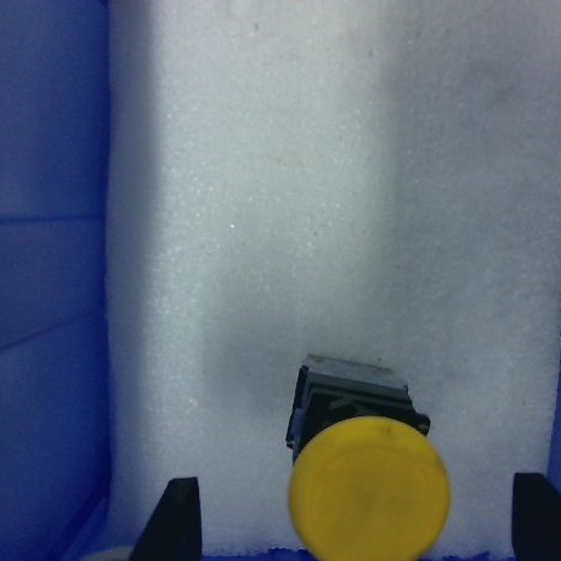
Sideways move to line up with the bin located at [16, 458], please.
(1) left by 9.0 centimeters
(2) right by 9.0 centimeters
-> 1
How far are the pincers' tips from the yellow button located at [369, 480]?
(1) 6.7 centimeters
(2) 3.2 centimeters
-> 2
